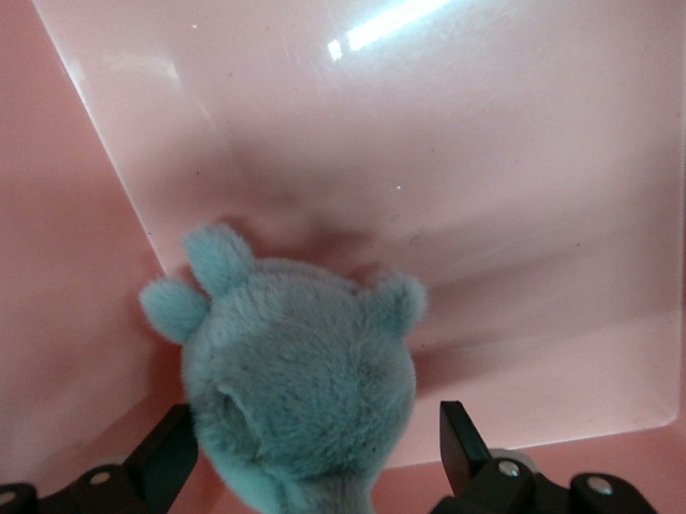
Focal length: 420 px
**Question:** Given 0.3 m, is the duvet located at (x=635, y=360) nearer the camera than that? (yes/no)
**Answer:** I can't tell, because I don't see any duvet.

